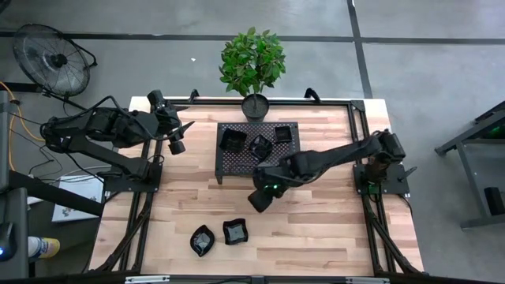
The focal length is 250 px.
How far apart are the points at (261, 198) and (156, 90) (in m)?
0.42
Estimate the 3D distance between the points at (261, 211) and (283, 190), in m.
0.09
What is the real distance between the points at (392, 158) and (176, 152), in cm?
57.1
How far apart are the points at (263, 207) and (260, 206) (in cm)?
0.9
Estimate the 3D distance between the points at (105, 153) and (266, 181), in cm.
54.6
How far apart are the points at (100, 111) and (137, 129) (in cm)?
11.5
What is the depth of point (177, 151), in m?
0.68
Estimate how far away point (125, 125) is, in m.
0.55
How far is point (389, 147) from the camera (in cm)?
67.9
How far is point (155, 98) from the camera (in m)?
0.66
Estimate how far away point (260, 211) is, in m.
0.74
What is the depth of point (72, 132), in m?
0.63
